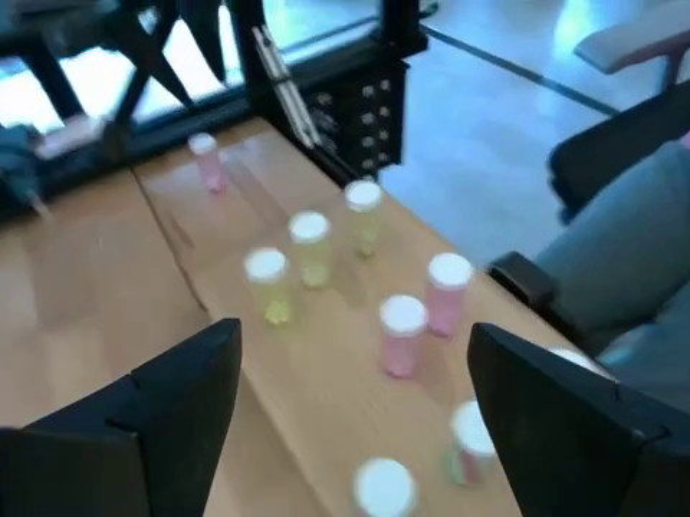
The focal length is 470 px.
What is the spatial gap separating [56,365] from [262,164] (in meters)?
0.315

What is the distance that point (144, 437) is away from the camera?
59mm

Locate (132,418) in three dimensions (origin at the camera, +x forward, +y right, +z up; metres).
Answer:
(0.060, -0.028, -0.021)

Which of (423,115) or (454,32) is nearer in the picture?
(423,115)

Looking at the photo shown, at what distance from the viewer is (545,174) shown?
186.3 centimetres

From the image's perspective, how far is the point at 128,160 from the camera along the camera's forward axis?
577mm

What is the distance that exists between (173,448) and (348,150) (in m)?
0.728

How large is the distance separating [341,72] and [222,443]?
2.163ft

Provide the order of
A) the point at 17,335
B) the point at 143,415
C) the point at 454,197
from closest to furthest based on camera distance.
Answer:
the point at 143,415 < the point at 17,335 < the point at 454,197

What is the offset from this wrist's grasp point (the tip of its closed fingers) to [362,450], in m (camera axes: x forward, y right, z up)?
(0.175, 0.008, -0.097)

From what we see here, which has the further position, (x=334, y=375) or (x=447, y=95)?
(x=447, y=95)

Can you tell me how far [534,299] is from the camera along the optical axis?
0.345m

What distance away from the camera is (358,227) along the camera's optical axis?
1.205 ft

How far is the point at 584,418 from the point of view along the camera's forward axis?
6.8 centimetres

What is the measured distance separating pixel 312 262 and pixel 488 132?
1938 millimetres

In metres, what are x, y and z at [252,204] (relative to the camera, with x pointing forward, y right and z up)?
(0.518, -0.105, 0.060)

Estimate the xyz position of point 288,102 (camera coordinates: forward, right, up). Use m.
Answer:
(0.577, -0.072, 0.194)

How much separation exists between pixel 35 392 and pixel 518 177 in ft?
5.929

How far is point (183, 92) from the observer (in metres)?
0.401

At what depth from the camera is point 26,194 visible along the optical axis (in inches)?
20.30

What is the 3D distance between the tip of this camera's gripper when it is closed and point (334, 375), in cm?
21.9

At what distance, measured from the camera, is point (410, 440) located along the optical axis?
0.944 feet

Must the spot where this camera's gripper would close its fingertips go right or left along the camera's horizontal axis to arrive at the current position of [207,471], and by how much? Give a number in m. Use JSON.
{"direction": "left", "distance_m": 0.028}

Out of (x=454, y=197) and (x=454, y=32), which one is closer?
(x=454, y=197)

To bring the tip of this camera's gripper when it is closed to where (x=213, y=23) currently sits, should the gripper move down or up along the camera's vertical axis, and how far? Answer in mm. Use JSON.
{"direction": "up", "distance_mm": 221}

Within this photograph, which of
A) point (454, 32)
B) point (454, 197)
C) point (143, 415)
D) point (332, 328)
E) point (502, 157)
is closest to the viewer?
point (143, 415)
